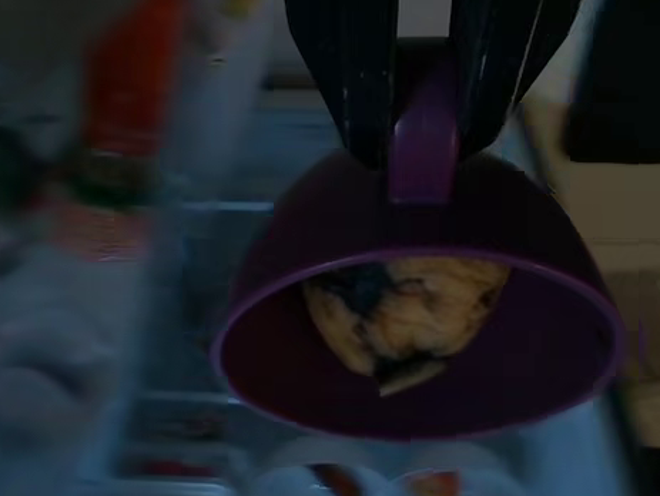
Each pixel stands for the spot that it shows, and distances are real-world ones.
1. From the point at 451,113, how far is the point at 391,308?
Approx. 2.7 inches.
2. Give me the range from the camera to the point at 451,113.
Approx. 3.3 inches.
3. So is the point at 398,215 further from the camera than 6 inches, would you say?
No.
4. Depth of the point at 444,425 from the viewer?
Approx. 6.6 inches.
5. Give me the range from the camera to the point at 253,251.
Approx. 4.9 inches.
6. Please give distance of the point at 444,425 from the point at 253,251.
Approx. 3.3 inches.
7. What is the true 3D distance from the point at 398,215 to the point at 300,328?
Approx. 3.3 inches.
